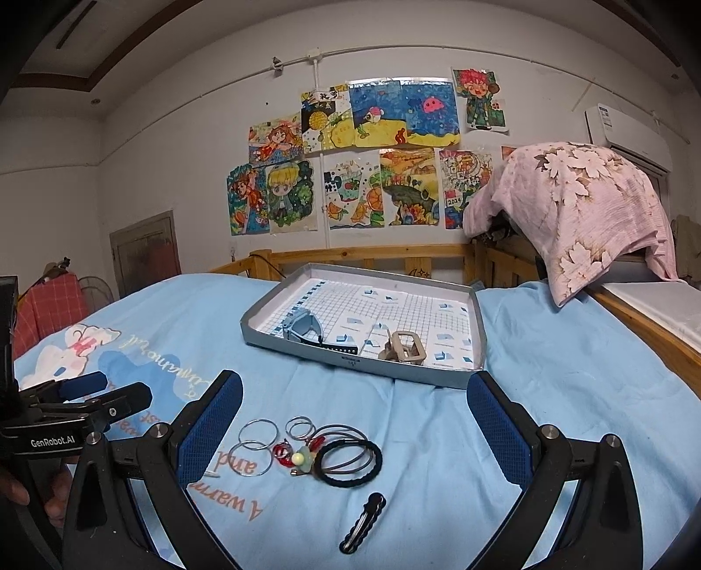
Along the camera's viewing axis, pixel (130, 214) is 1437 mm out.
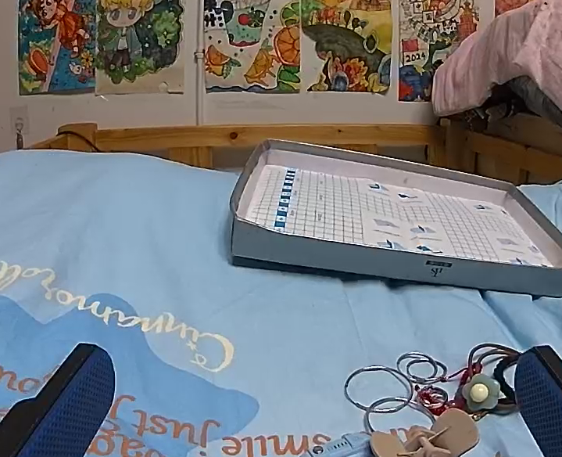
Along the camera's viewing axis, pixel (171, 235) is 428 mm out.
